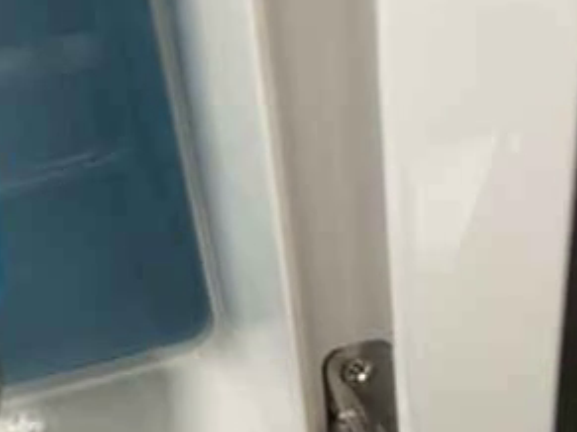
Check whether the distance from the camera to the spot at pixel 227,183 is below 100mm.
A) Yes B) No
B
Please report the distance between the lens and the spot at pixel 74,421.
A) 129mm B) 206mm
B
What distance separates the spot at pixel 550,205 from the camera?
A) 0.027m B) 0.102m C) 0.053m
B
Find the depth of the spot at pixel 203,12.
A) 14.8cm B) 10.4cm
A
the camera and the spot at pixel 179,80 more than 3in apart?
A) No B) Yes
B
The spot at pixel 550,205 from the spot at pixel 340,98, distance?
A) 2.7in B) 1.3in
B
